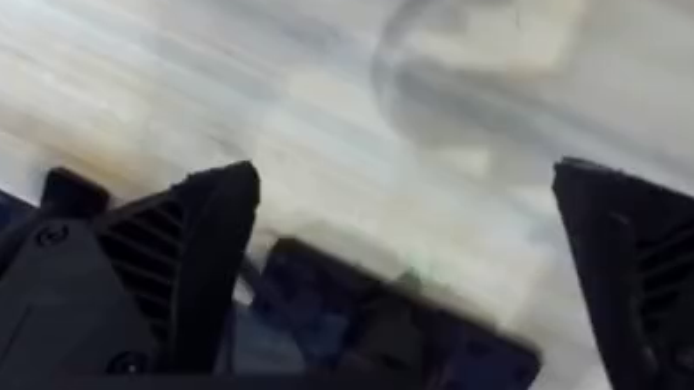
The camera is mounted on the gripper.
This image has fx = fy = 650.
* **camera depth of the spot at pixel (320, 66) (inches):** 15.8
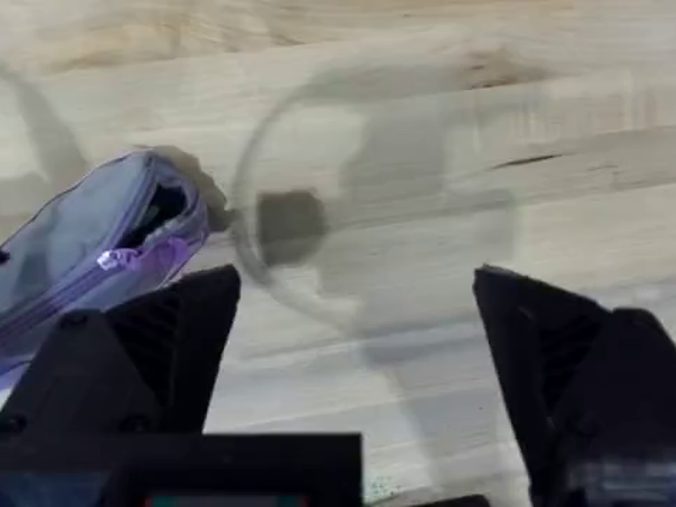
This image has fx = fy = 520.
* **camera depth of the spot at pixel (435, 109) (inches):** 14.8
